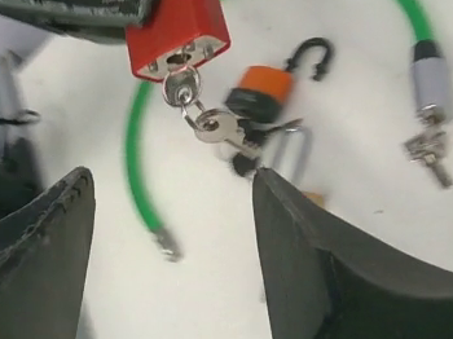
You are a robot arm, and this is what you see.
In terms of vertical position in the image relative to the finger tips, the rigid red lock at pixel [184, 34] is further up.
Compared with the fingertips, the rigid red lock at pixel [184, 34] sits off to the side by 0.3 cm to the right.
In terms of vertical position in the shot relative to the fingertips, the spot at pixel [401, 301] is further down.
